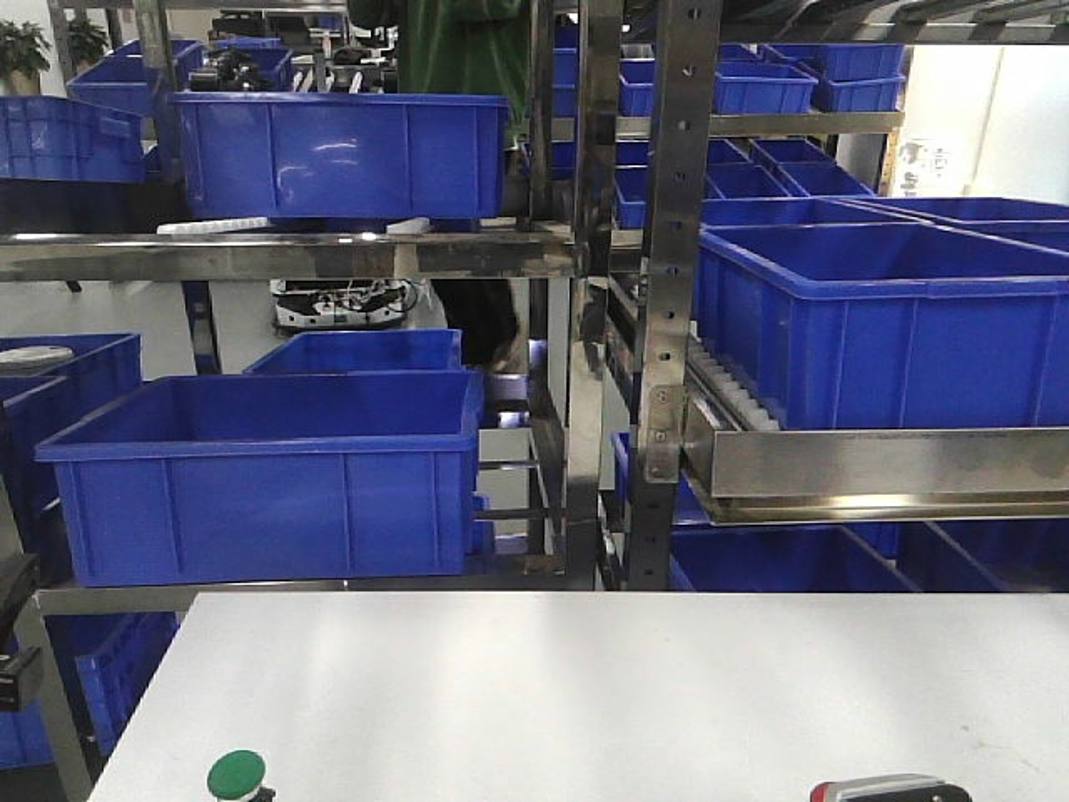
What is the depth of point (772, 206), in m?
1.69
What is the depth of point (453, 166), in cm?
119.8
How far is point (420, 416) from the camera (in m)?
1.24
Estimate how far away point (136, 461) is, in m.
0.92
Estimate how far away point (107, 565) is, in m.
0.95
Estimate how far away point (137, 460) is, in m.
0.91
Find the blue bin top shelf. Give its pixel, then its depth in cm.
(244, 154), 118.8 cm
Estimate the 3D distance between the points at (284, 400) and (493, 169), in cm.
46.5
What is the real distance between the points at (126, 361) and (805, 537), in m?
1.29
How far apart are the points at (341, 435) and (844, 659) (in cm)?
75.4
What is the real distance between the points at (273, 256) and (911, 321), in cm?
62.8
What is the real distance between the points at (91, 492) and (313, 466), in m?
0.25
